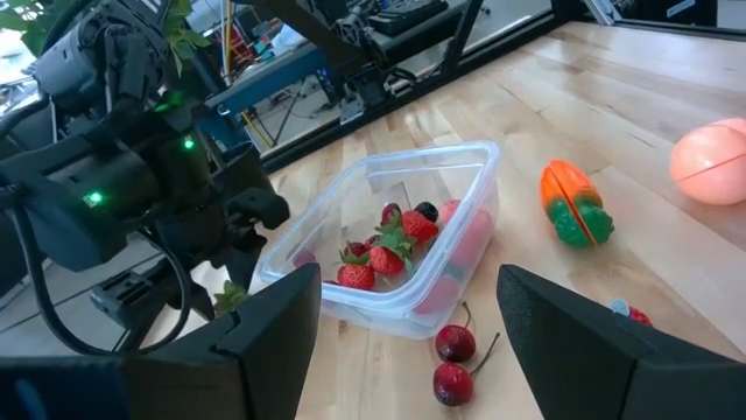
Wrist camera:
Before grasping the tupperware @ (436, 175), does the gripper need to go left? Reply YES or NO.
NO.

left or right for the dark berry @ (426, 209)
Right.

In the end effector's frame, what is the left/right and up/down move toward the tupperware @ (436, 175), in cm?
Right by 4.4 cm, down by 3.0 cm.

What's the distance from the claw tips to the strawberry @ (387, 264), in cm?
Roughly 19.9 cm.

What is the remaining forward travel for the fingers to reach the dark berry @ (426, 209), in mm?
Roughly 220 mm.

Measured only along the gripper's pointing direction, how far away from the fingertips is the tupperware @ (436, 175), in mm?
Roughly 240 mm.

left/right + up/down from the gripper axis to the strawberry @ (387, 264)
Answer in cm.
Left by 0.2 cm, down by 8.9 cm.

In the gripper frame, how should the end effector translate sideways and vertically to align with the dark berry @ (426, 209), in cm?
Right by 3.3 cm, down by 5.6 cm.

